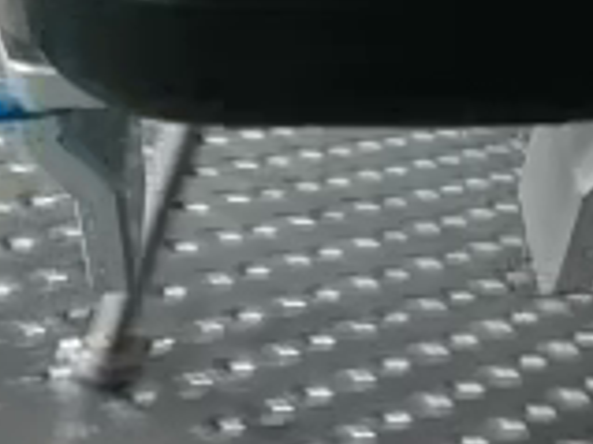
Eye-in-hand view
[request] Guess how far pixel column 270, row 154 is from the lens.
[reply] 35.5 cm
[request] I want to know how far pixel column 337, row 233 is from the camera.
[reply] 33.3 cm
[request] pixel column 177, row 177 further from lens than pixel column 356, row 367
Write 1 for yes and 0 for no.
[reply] 0
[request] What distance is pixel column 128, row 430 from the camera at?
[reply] 24.4 cm
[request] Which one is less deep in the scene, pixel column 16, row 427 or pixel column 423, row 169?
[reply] pixel column 16, row 427
